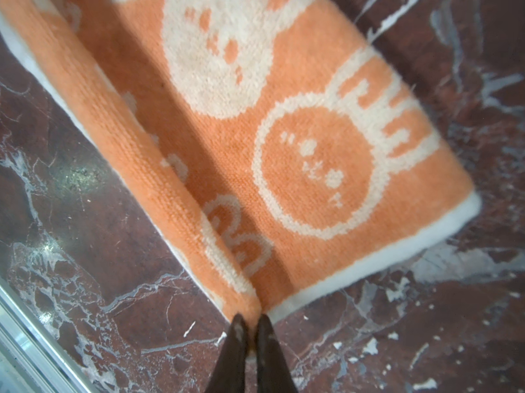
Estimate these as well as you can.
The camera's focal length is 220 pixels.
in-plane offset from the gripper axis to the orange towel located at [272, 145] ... 11 mm to the right; 65 mm up
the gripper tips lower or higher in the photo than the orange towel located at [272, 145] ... lower
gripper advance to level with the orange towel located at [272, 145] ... 28 mm
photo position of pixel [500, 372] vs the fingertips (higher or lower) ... lower
